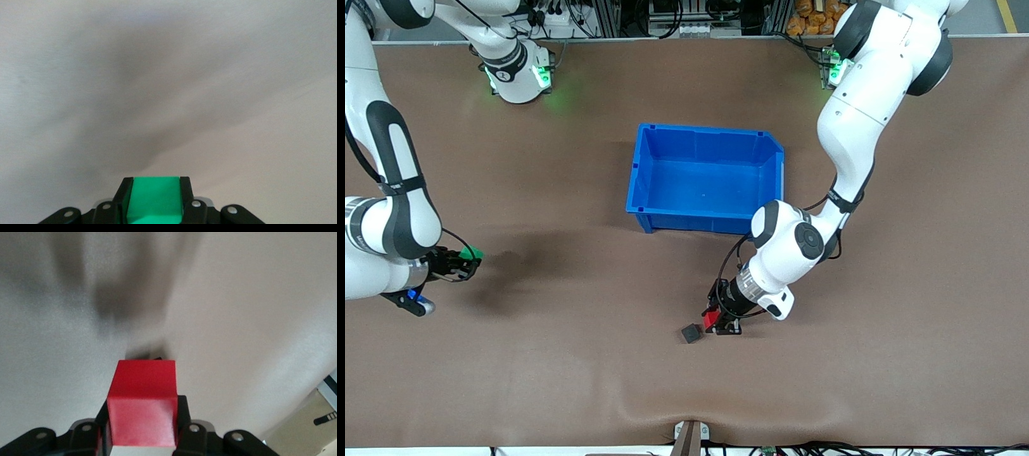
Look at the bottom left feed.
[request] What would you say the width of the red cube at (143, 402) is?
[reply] I'd put it at 3.5cm.
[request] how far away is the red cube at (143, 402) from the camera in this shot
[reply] The depth is 12.3cm.
